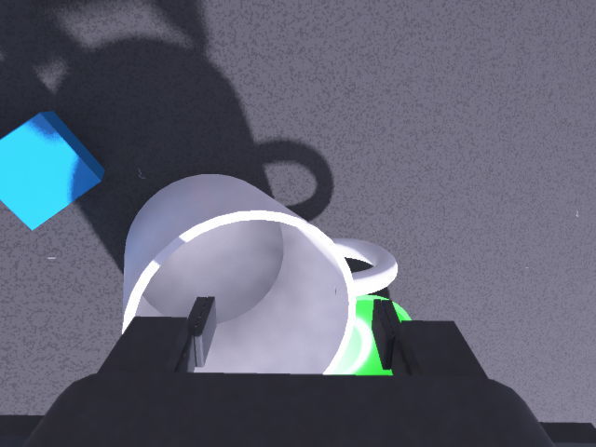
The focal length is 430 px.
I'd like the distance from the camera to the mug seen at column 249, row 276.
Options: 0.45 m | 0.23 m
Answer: 0.23 m
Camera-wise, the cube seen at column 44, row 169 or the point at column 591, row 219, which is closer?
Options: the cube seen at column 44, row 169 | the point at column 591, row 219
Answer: the cube seen at column 44, row 169
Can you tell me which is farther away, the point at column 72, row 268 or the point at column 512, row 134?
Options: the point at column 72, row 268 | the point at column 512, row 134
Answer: the point at column 512, row 134
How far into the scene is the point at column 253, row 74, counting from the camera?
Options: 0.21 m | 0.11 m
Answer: 0.21 m
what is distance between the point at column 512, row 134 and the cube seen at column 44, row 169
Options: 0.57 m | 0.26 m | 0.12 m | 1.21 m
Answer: 0.26 m
